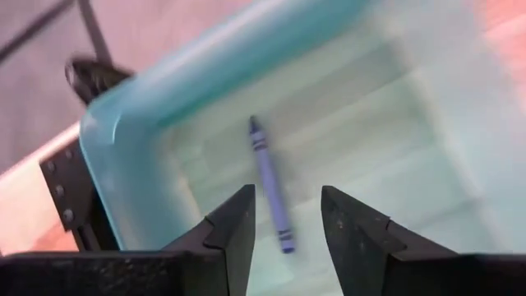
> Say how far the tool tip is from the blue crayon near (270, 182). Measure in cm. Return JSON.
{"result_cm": 6.7}
